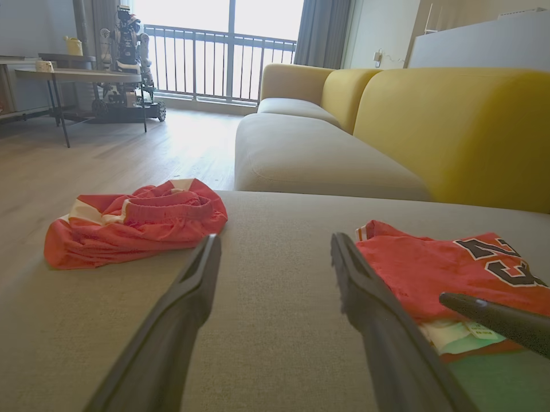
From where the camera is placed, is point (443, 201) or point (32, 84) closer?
point (443, 201)

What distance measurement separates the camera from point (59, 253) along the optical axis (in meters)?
0.314

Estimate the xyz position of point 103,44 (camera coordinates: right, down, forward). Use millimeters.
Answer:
(-1570, -1485, 2560)

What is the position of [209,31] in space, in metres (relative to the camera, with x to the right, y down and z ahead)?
(-0.871, -2.321, 3.766)

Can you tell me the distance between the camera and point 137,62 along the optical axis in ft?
8.757

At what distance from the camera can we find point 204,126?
118.67 inches

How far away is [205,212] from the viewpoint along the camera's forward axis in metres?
0.374

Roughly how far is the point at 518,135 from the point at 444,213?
406 mm

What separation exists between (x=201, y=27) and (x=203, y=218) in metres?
4.234

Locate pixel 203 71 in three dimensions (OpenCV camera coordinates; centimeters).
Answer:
(-100.2, -188.5, 396.0)

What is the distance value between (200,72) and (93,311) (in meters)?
4.289

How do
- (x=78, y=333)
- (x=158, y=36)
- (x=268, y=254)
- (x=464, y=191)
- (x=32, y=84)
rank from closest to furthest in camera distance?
(x=78, y=333) < (x=268, y=254) < (x=464, y=191) < (x=32, y=84) < (x=158, y=36)

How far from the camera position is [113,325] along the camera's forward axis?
243 mm

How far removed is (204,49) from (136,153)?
101.59 inches

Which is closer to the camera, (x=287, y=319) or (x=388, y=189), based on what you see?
(x=287, y=319)

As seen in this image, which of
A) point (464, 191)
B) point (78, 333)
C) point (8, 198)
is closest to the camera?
point (78, 333)

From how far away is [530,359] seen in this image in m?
0.252

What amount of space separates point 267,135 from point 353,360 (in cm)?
98.4

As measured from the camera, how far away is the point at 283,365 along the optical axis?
0.747 feet

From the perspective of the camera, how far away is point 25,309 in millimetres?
256

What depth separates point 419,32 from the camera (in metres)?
1.793

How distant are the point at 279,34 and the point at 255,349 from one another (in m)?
4.287

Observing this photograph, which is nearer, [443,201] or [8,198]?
[443,201]
